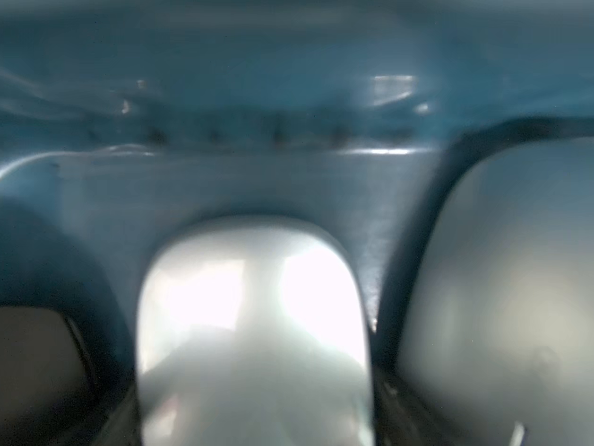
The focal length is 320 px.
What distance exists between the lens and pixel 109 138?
0.075 meters

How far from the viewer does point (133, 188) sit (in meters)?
0.077

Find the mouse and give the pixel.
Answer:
(253,296)

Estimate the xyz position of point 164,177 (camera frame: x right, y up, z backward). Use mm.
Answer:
(-34, 11, -78)

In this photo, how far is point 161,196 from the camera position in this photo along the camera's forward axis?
0.079m

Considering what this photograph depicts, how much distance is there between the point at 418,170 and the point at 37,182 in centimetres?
9.9

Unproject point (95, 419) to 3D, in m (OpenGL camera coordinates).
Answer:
(-0.045, -0.041, -0.069)

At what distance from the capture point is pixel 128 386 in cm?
7.9

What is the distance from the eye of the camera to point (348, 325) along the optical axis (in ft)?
0.257

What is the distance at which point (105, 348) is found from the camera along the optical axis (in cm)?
8.9

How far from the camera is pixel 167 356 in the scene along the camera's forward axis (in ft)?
0.238

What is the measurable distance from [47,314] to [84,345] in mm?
13

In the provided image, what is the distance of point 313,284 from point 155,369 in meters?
0.041

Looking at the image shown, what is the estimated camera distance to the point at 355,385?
0.257 ft
